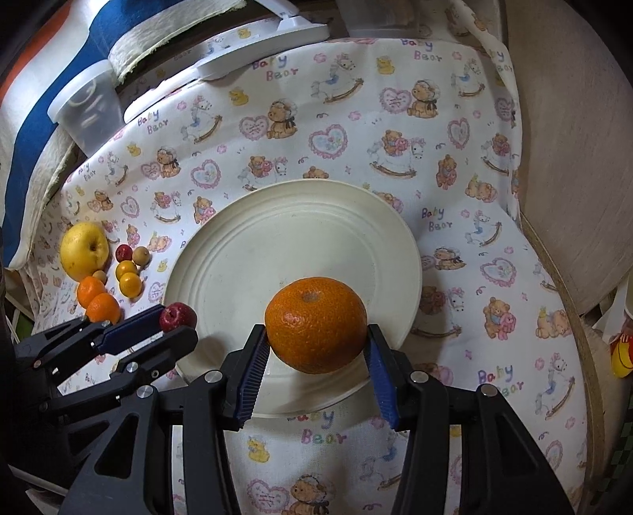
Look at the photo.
The true width of the large orange @ (315, 319) is 4.6 cm.
Comparing the apple @ (124, 251) and the large orange @ (315, 319), the smaller distance from the camera belongs to the large orange.
